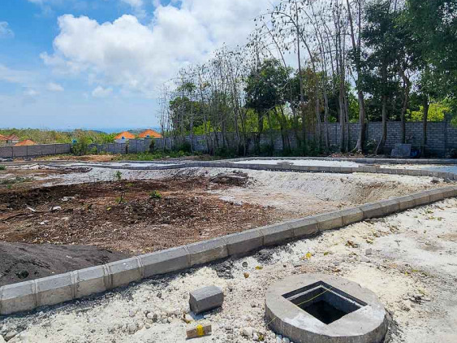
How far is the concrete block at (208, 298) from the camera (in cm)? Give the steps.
Opposite edges: (188, 300), (223, 300)
True span ≈ 24.9 cm
Span in pixels = 223 - 188 = 35 px
Focal length ≈ 360 px
Depth = focal length · true span / span in pixels = 360 · 24.9 / 35 = 256.1 cm
